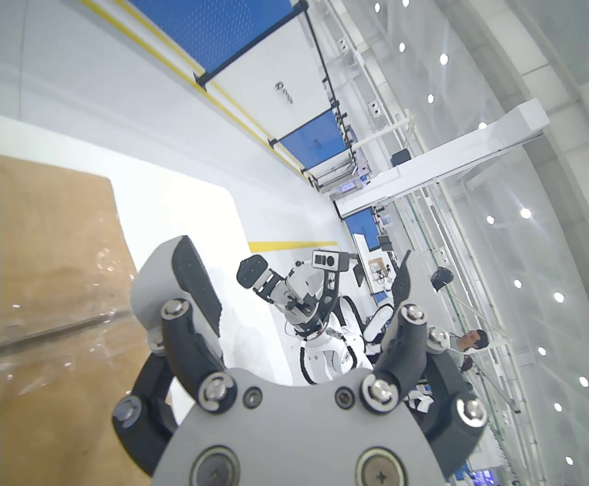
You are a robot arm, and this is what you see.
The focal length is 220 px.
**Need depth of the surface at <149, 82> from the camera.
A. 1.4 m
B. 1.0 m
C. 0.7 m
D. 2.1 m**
A.

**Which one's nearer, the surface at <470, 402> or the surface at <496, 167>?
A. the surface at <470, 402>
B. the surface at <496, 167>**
A.

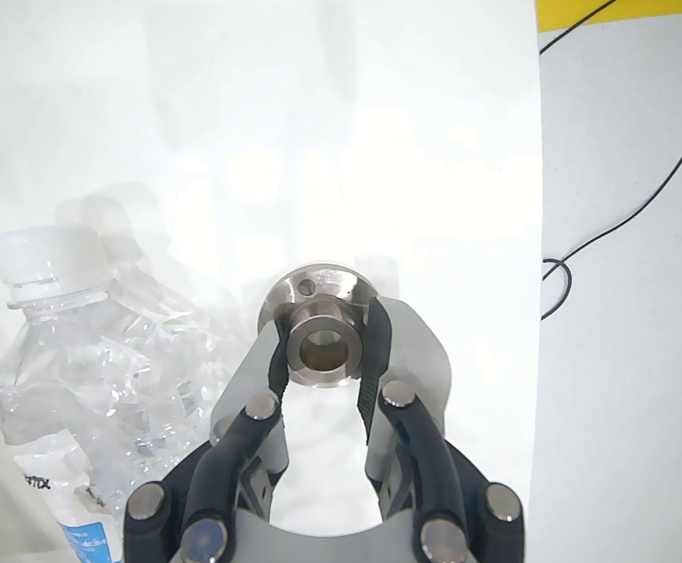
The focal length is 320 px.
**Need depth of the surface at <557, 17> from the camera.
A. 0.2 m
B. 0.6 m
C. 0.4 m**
B.

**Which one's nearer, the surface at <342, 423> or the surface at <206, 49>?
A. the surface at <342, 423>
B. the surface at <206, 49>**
B.

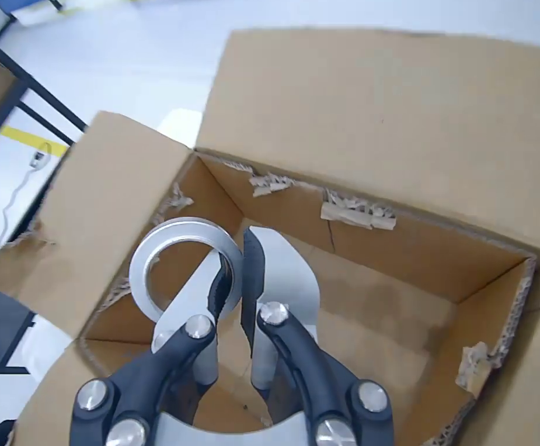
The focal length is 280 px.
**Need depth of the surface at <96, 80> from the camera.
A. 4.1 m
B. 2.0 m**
B.

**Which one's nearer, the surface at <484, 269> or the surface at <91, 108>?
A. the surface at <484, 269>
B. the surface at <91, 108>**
A.

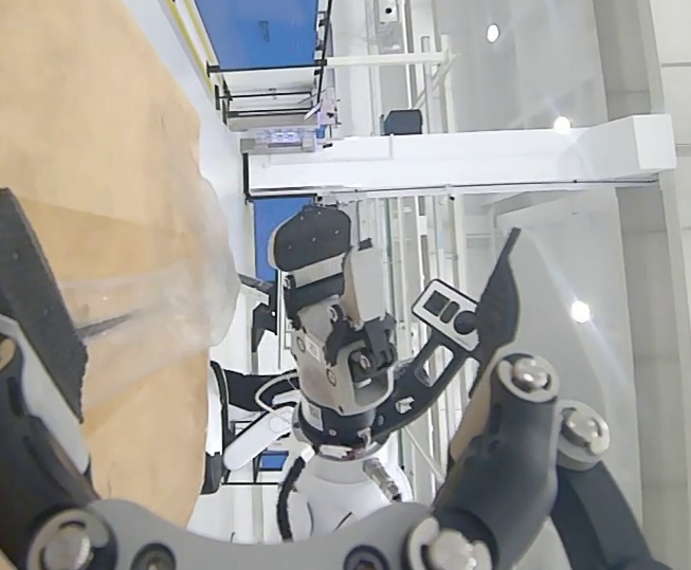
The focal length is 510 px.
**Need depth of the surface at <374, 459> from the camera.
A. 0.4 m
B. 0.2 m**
A.

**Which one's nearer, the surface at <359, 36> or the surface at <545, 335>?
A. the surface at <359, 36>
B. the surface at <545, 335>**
B.

